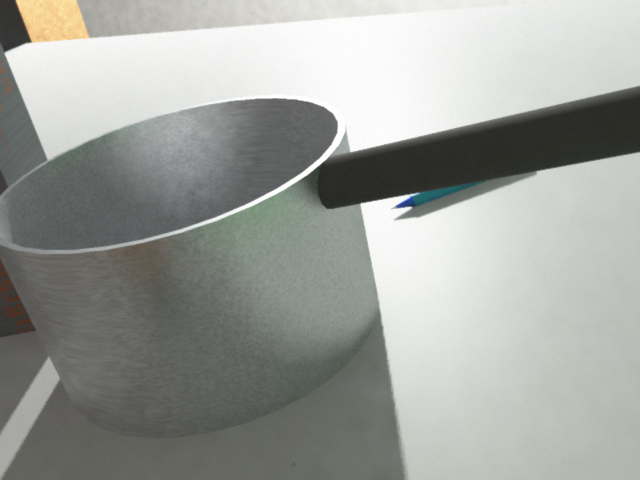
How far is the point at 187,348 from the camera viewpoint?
32.6 cm

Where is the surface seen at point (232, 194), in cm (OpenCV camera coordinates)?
(-5.1, -2.7, 47.3)

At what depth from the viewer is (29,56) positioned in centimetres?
127.9

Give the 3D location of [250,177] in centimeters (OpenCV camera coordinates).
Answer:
(-4.0, -3.6, 46.6)

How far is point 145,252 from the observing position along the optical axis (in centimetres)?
30.4

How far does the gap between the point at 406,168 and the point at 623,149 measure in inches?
3.11

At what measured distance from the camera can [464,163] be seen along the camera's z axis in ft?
0.972

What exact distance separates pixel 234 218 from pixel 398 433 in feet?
0.351

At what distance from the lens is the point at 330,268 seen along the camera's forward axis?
0.348 m

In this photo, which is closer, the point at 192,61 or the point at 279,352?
the point at 279,352

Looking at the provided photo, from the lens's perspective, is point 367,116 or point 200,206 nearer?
point 200,206

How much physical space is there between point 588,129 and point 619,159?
24.0cm

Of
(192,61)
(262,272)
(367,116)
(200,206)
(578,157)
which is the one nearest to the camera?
(578,157)

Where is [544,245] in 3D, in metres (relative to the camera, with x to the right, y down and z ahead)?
(0.117, 0.003, 0.422)

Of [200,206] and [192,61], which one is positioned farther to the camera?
[192,61]

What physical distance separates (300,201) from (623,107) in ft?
0.416

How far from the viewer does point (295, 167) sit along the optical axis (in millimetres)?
447

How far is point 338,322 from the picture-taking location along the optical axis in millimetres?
358

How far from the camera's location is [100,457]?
349 millimetres

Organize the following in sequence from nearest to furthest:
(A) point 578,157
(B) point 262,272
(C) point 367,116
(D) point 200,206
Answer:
(A) point 578,157
(B) point 262,272
(D) point 200,206
(C) point 367,116

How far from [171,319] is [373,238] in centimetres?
18.0

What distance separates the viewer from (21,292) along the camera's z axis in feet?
1.140

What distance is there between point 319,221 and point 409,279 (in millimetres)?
101
